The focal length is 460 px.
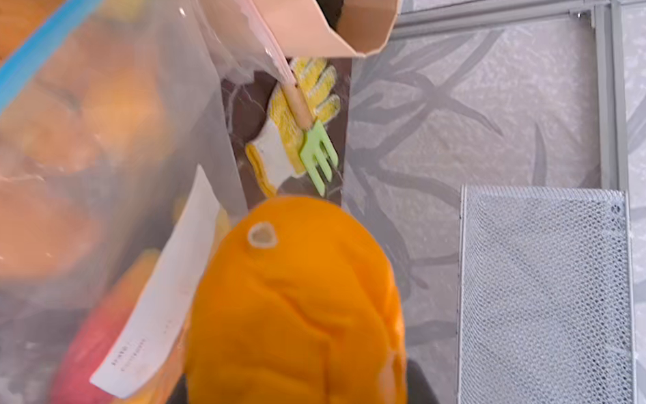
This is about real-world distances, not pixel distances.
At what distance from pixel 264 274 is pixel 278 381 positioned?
15mm

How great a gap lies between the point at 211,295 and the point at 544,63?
2.352ft

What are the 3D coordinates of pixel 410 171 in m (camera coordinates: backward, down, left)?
(-0.769, -0.051, -0.144)

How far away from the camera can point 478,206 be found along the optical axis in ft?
2.002

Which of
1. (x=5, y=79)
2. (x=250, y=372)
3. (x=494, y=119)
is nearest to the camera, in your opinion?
(x=250, y=372)

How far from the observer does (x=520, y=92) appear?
690 mm

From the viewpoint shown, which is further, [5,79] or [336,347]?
[5,79]

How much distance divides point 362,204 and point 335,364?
28.80 inches

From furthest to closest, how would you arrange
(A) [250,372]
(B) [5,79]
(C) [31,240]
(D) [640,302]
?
(D) [640,302] > (C) [31,240] > (B) [5,79] > (A) [250,372]

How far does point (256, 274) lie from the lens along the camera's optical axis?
82 millimetres

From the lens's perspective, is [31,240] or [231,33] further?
[231,33]

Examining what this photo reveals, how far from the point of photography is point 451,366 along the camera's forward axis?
71.7 centimetres

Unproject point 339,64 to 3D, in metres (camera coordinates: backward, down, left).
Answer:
(-0.708, -0.206, -0.026)

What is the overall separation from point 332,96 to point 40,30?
1.696 feet

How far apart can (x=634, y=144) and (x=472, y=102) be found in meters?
0.218

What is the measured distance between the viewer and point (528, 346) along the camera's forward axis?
2.155 ft

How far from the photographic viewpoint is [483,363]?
0.677 meters

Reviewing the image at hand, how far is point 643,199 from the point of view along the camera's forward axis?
1.995 ft

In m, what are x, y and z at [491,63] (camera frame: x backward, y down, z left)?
(-0.714, -0.207, -0.266)

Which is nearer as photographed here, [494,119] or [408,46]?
[494,119]

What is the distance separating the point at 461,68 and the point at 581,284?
33.7 centimetres

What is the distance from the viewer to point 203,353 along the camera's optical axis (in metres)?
0.080

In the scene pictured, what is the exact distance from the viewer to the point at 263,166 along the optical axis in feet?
1.799
